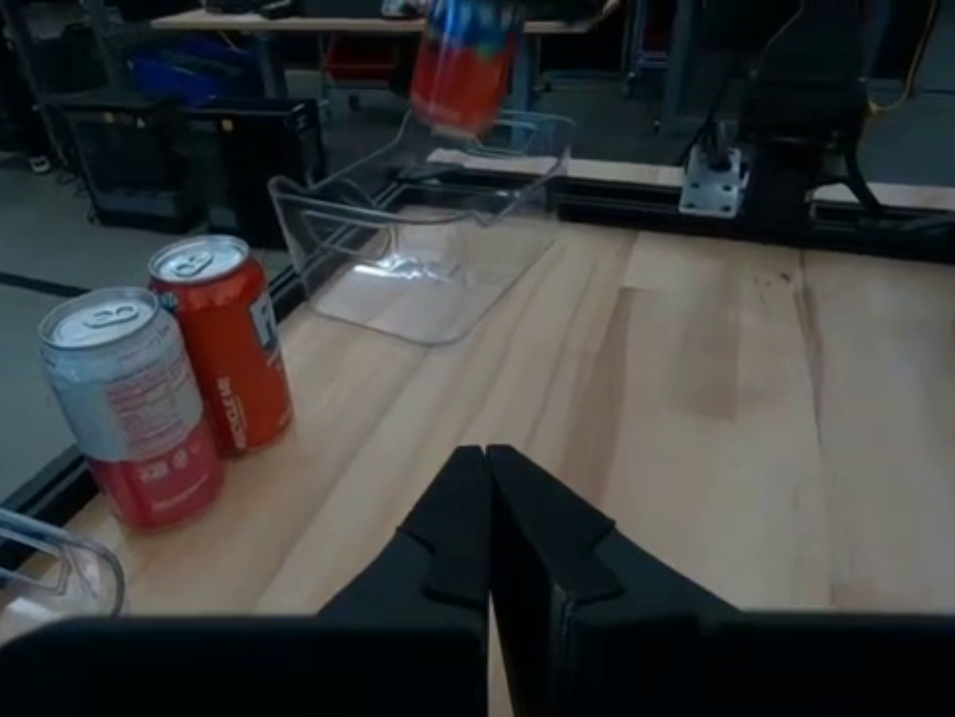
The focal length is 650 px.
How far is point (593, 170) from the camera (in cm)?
74.3
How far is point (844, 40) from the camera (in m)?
0.493
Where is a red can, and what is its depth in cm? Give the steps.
Position in the image: (480, 66)
Opposite edges: (421, 51), (508, 73)
Size in the image = √((508 − 421)² + (73 − 51)²) = 90 px
Real size ≈ 6.0 cm
Depth = focal length × real size / size in the image = 650 × 6.0 / 90 = 43.3 cm
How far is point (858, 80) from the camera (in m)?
0.499
